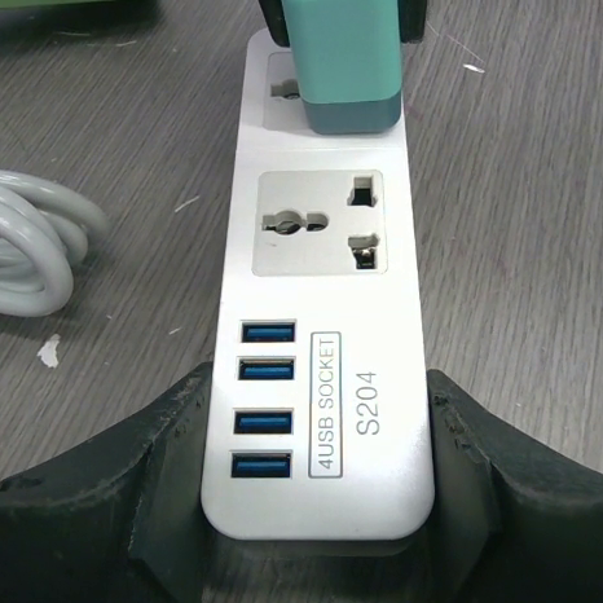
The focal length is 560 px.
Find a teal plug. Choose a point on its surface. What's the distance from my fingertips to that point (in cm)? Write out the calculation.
Where the fingertips would meet: pixel (319, 381), depth ~ 14.9 cm
Teal plug: pixel (342, 31), depth ~ 13.2 cm
Ahead = object depth - fingertip depth = 13.2 - 14.9 = -1.7 cm
Right of the fingertips ~ 0.6 cm
Down from the fingertips ~ -8.5 cm
Distance = sqrt(ahead**2 + right**2 + down**2) = sqrt((-1.7)**2 + 0.6**2 + (-8.5)**2) = 8.7 cm
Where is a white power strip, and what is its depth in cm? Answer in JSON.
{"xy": [318, 436], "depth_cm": 11.9}
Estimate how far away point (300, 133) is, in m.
0.157
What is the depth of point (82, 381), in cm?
16.1
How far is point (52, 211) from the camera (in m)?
0.152
